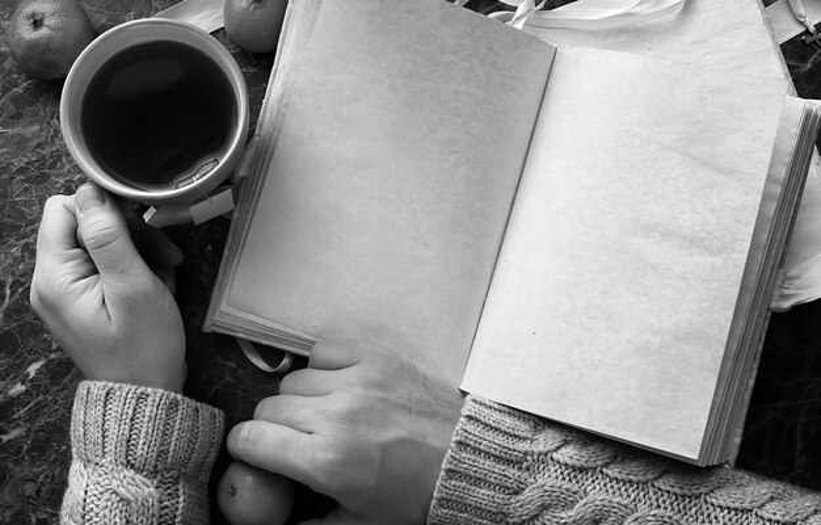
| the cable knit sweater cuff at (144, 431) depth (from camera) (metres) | 0.667 |
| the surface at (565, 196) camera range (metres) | 0.679 |
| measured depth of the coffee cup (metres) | 0.686 |
